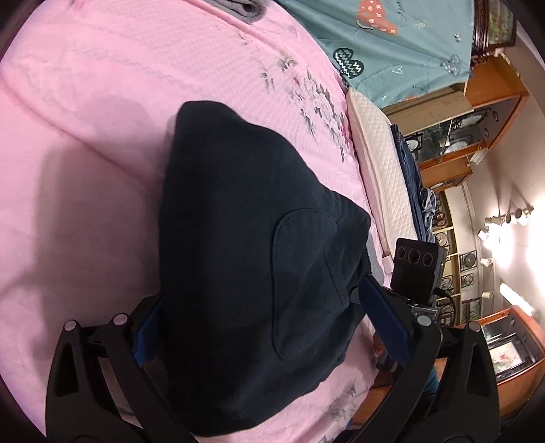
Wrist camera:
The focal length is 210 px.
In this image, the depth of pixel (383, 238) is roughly 590mm.
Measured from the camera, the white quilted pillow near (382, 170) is 566mm away.
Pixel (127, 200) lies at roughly 93mm from the camera.
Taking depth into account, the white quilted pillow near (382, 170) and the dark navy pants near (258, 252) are 605mm apart.
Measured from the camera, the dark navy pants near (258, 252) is 89mm away.
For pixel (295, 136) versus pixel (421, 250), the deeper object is pixel (295, 136).
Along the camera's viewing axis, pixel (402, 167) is 607mm out.
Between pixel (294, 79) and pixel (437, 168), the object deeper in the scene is pixel (437, 168).
